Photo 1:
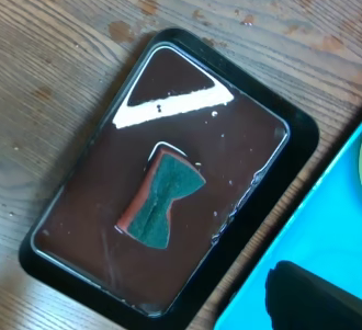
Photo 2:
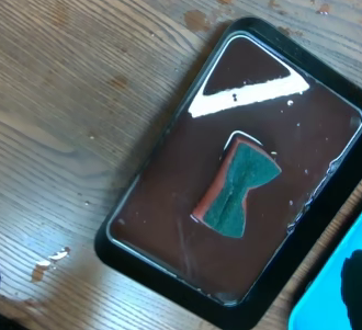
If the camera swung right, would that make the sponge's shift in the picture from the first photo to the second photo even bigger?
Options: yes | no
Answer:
no
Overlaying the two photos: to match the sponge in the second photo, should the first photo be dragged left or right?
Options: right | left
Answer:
right
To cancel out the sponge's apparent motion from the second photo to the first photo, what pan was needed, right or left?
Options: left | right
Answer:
left
